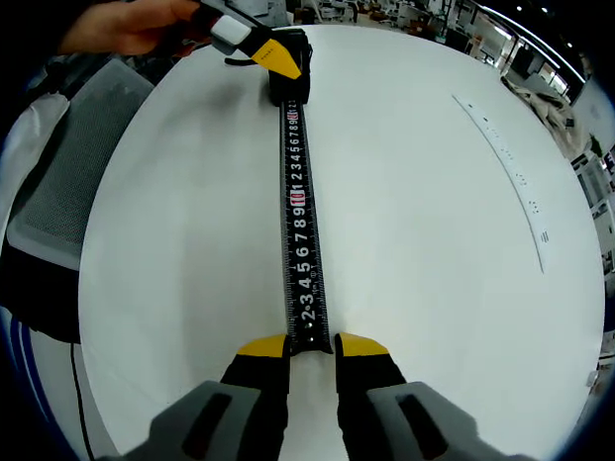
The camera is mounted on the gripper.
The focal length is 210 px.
**Question:** Where in the image can you see the black round tape measure case?
**Answer:** <289, 83>

**Question:** Can you see the dark numbered blade?
**Answer:** yes

